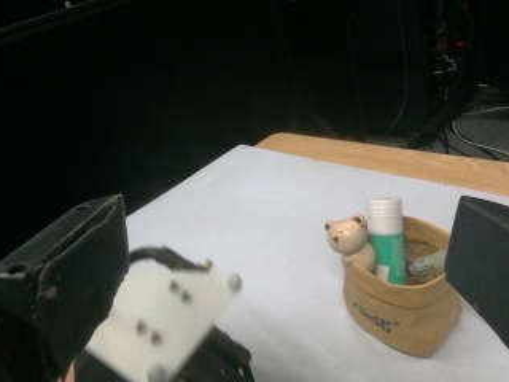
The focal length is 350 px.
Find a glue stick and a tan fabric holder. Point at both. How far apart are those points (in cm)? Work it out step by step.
Glue stick: pixel (384, 209), depth ~ 24.6 cm
Tan fabric holder: pixel (406, 314), depth ~ 22.7 cm
Difference across the image ~ 6.8 cm
Depth difference = 24.6 - 22.7 = 1.9 cm
Total distance = sqrt(difference across the image**2 + depth difference**2) = sqrt(6.8**2 + 1.9**2) = 7.1 cm
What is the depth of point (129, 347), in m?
0.14
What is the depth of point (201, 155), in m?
1.14
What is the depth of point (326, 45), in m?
1.51
